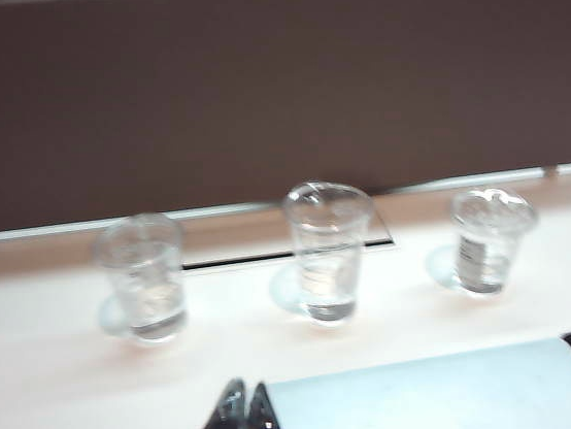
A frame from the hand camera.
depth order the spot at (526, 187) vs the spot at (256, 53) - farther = spot at (526, 187)
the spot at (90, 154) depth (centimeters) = 68.1
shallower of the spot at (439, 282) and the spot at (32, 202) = spot at (439, 282)
